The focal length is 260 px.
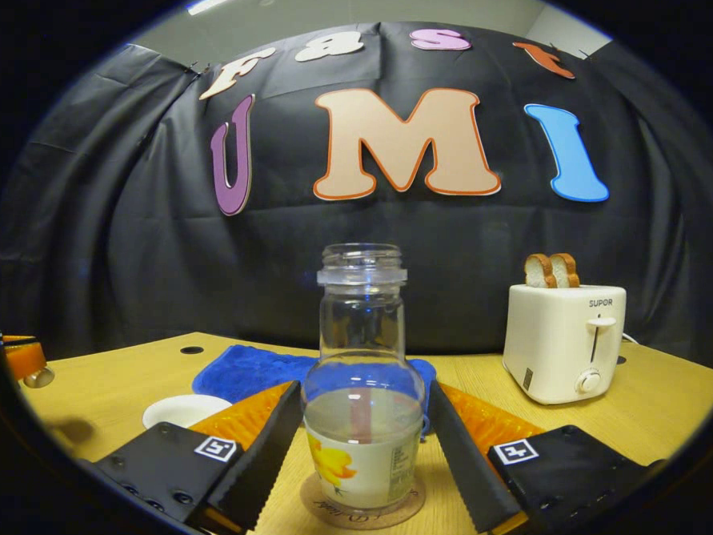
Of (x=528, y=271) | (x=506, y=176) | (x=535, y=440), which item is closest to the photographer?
(x=535, y=440)

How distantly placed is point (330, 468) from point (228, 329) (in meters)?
0.575

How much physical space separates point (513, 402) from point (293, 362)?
340 millimetres

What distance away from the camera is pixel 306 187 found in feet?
1.711

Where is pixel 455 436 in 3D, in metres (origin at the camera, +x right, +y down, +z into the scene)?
(0.042, 0.083, 0.082)

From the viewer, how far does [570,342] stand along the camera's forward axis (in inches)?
7.91

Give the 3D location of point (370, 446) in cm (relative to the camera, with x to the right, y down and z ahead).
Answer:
(0.5, 8.9, 8.7)

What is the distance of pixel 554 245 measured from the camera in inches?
15.64

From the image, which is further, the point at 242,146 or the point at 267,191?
the point at 267,191

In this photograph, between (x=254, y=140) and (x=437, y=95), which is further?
(x=254, y=140)

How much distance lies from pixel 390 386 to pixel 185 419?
0.192 metres

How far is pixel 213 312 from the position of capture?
564 millimetres

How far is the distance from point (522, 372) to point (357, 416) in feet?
1.042

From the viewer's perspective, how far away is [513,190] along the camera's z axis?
1.373 ft

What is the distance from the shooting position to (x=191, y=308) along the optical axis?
0.560m

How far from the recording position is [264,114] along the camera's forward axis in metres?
0.553

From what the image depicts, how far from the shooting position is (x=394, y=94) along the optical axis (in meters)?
0.475

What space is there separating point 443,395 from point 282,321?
49.2 centimetres

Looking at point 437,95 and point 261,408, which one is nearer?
point 261,408

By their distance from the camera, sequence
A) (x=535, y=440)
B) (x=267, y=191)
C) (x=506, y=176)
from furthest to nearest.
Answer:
(x=267, y=191)
(x=506, y=176)
(x=535, y=440)

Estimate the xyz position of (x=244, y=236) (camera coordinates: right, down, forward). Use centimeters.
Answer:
(-26.7, -8.4, 56.3)

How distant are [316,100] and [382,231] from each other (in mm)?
431

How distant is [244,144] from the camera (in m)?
0.450
